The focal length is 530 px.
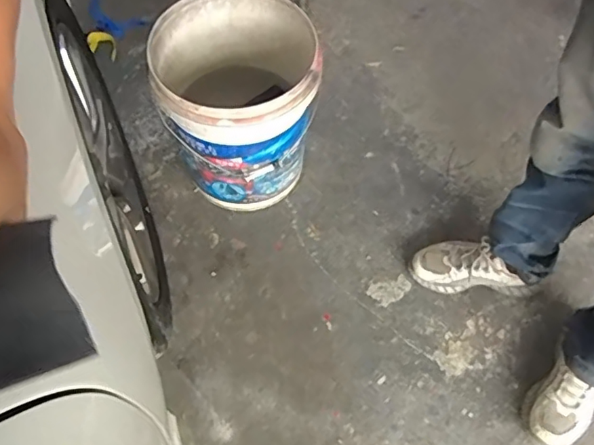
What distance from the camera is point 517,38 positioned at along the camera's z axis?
141.6 centimetres

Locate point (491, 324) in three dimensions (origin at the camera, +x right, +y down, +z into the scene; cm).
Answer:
(38.8, 20.5, 106.1)

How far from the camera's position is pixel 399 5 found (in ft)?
4.843

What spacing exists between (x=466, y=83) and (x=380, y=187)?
0.393 m

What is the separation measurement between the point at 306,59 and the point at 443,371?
0.666 meters

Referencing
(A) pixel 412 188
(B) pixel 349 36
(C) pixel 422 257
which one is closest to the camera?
(C) pixel 422 257

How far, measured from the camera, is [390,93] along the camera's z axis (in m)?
1.319

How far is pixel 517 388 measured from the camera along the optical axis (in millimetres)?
1004

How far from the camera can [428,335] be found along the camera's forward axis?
3.452 ft

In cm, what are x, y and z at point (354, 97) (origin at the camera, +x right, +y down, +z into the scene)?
(13.9, -30.2, 130.3)

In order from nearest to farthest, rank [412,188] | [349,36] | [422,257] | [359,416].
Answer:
[359,416] < [422,257] < [412,188] < [349,36]

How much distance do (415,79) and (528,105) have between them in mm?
279

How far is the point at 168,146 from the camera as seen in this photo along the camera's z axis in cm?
126.1

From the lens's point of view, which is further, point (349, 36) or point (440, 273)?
point (349, 36)

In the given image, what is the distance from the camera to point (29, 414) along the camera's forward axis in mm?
268

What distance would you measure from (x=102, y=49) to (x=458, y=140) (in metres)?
0.924

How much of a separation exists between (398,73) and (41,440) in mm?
1246

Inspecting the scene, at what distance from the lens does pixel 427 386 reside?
100.9cm

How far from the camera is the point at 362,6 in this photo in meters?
1.473

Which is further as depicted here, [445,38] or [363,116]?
[445,38]

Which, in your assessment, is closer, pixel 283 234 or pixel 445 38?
pixel 283 234

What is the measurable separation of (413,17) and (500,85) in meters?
0.302

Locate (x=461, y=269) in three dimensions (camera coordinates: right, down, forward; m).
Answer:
(0.324, 0.095, 1.052)
